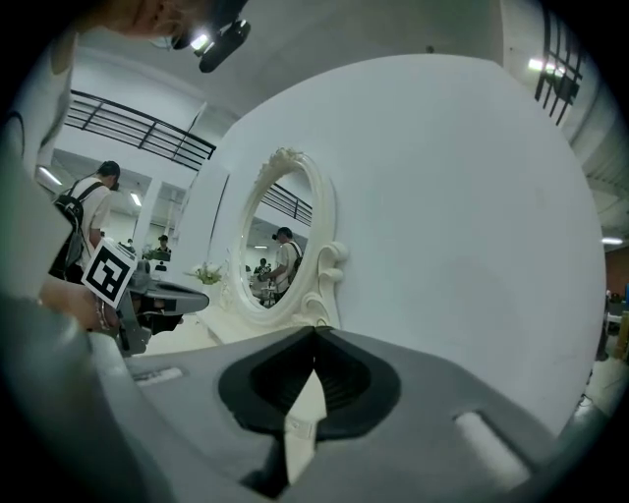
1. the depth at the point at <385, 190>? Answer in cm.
33.9 cm
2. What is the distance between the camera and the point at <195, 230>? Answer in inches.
38.7 in
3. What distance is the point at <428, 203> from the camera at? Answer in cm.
27.5 cm
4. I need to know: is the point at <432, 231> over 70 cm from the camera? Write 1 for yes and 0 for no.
0
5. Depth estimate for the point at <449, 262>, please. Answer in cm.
23.5 cm
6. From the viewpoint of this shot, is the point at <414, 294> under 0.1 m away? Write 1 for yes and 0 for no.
0
